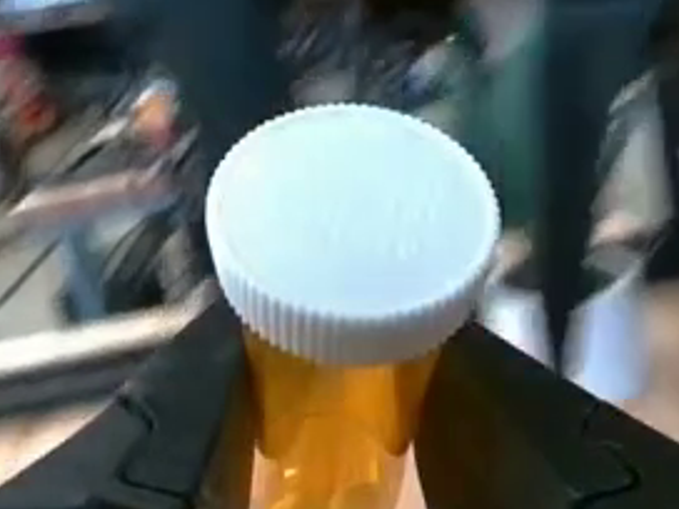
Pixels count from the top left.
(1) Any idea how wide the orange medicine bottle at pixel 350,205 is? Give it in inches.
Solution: approx. 0.9 inches
